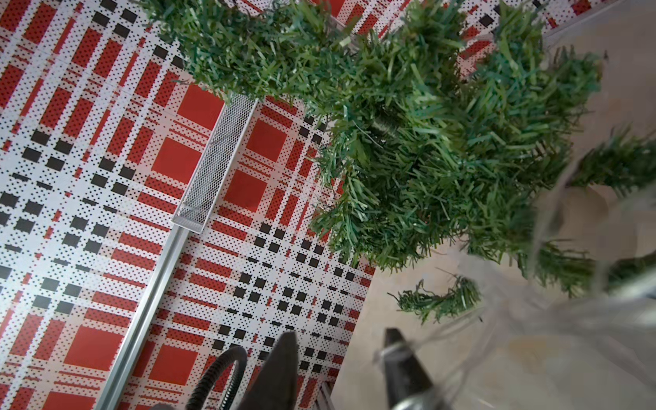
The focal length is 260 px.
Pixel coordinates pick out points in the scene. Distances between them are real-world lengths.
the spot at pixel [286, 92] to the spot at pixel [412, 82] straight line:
87 mm
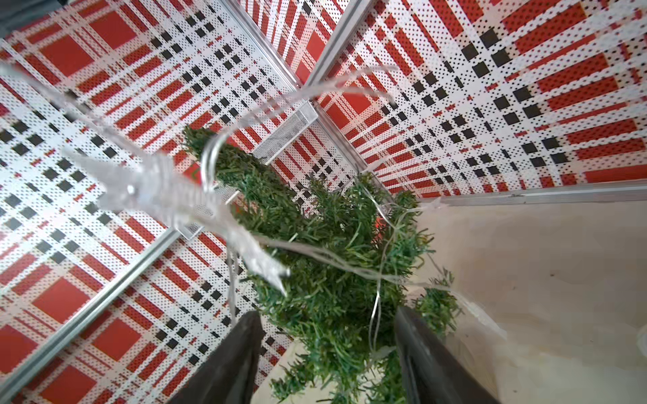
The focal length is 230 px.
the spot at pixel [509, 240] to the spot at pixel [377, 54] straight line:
418 mm
